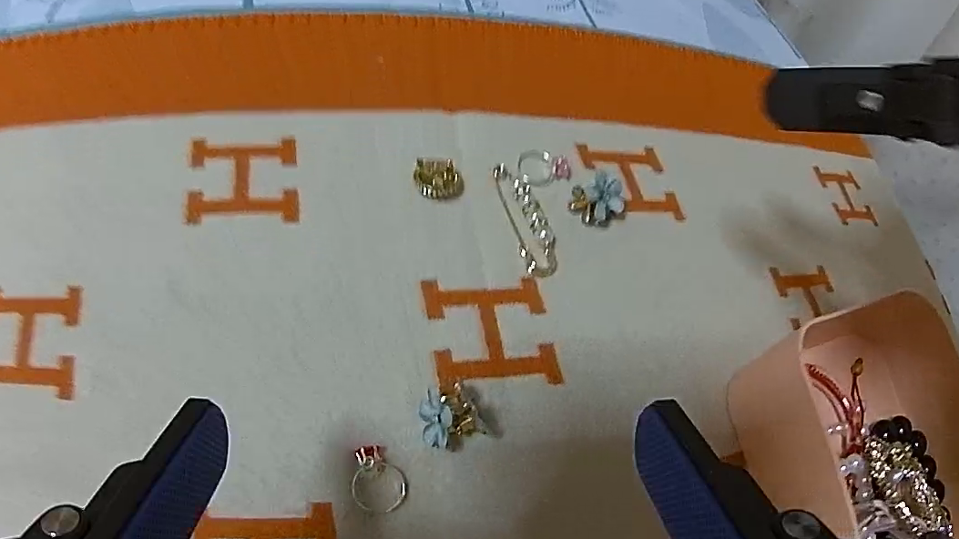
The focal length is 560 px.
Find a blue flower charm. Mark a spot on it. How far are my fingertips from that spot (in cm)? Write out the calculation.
Where the fingertips would meet: at (423, 403), depth ~ 13.1 cm
Blue flower charm: at (435, 412), depth ~ 18.0 cm
Ahead = object depth - fingertip depth = 18.0 - 13.1 = 4.9 cm
Right of the fingertips ~ 0.4 cm
Down from the fingertips ~ 1.7 cm
Straight-line distance = sqrt(ahead**2 + right**2 + down**2) = sqrt(4.9**2 + 0.4**2 + 1.7**2) = 5.2 cm
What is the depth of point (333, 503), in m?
0.160
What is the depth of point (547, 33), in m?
0.299
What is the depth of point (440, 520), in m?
0.162
